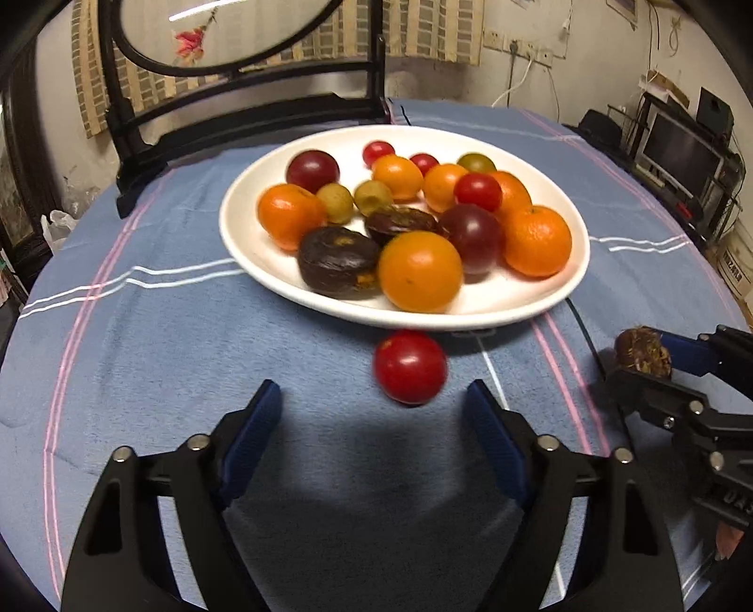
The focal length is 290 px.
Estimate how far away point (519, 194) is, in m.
0.164
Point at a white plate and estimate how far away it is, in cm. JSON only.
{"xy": [503, 298], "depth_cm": 14.8}
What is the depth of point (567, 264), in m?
0.142
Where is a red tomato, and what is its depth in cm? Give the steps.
Pixel: (409, 362)
Opposite edges: (389, 337), (432, 397)
Size in the image = sqrt((432 - 389)**2 + (397 - 337)**2) = 74 px
Real size ~ 3.0 cm
Distance = focal length * real size / size in the image = 290 * 3.0 / 74 = 11.8 cm
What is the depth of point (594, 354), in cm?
13.3
